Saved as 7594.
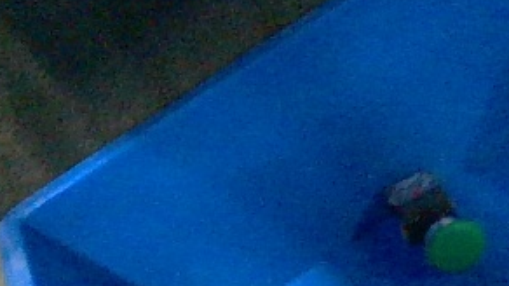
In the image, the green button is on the right.
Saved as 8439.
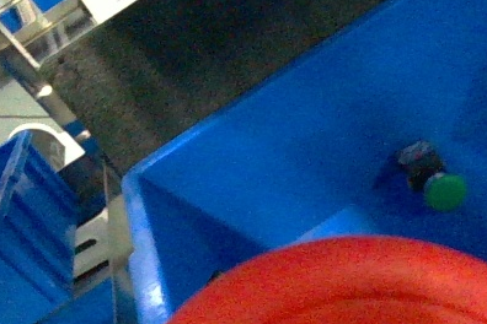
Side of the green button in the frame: right.
